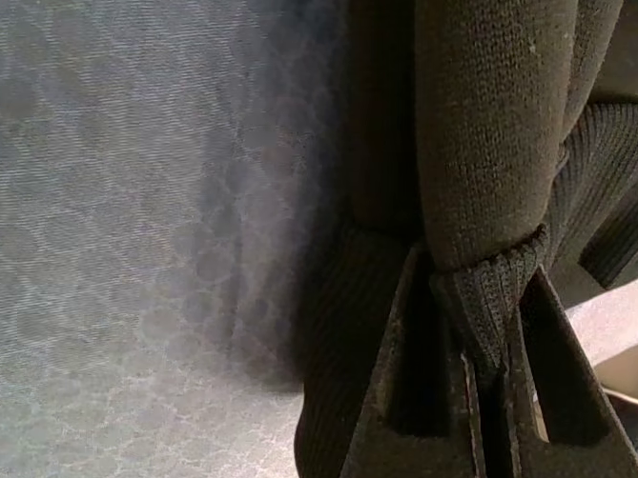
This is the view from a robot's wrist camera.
Farther one, the point at column 62, row 63 or the point at column 227, row 387?
the point at column 227, row 387
Farther one, the point at column 356, row 354 or the point at column 97, row 230?
the point at column 356, row 354
How far from the camera would you say the point at column 9, row 409 is?
approx. 117 mm
How far away does the point at column 226, row 335 sit from the point where this was shot?
approx. 130 mm
I want to know how far the point at column 262, row 246 is from the camera.
approx. 126 mm
How far is the point at column 227, row 387 to the point at column 262, row 246?
approx. 33 mm
